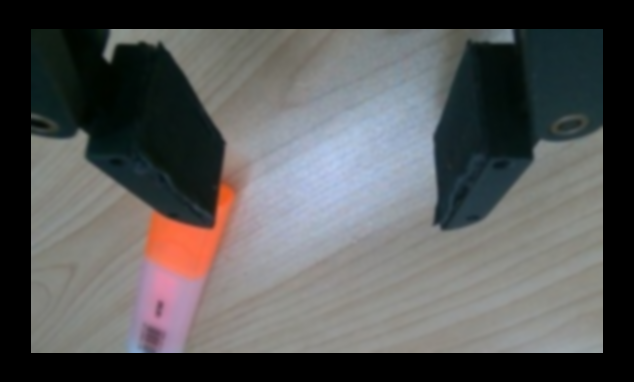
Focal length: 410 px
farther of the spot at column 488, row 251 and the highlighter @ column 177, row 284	the highlighter @ column 177, row 284
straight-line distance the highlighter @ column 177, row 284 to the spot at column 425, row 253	9.8 cm
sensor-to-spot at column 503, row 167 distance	7.3 cm
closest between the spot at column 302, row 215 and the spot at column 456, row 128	the spot at column 456, row 128
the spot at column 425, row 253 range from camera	14.4 cm
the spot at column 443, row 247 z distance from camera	14.1 cm
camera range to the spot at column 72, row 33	7.1 cm
